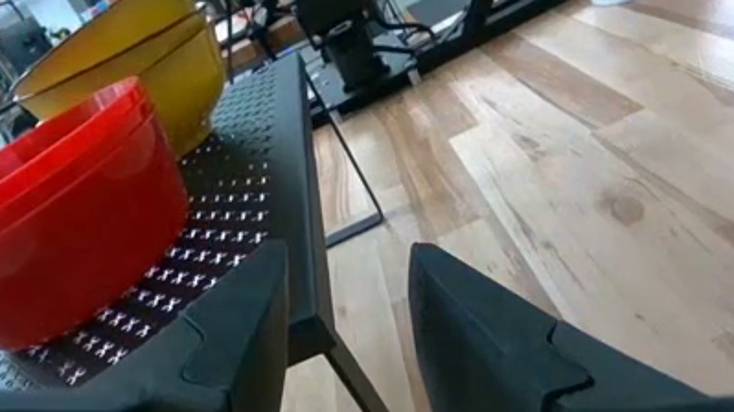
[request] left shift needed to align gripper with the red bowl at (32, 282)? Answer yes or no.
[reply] Yes
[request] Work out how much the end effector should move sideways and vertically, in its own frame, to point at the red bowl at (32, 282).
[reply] 9.5 cm left and 4.0 cm down.
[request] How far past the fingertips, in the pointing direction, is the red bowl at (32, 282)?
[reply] About 6.5 cm.
